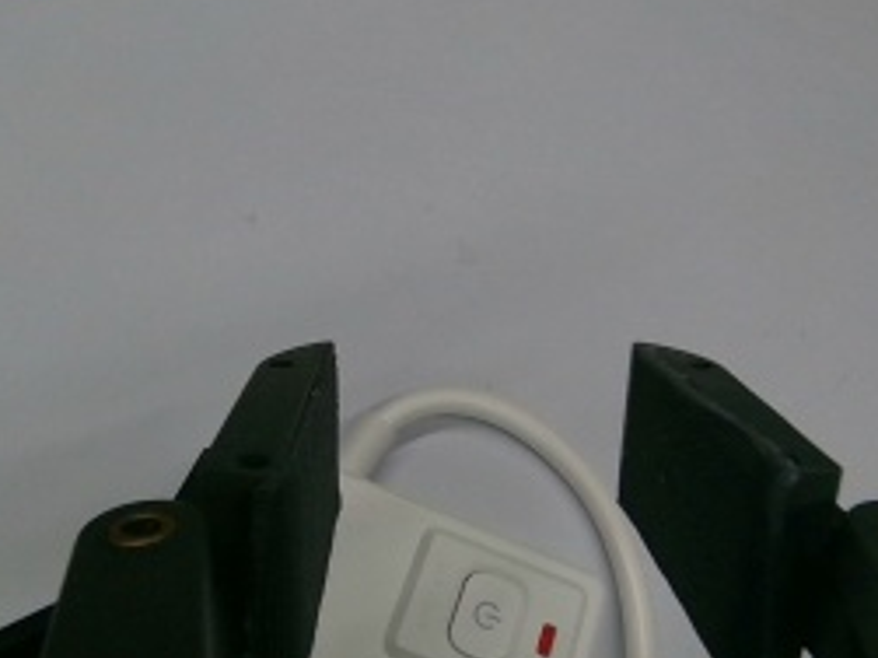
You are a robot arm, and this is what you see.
**Judging by the image, how wide do you think the power button @ (x=487, y=607) is? Answer in a sentence.**
The span of the power button @ (x=487, y=607) from edge to edge is 13 mm.

**what is distance of the power button @ (x=487, y=607) to the camera
Answer in a sentence.**
The camera's distance to the power button @ (x=487, y=607) comes out to 161 mm.

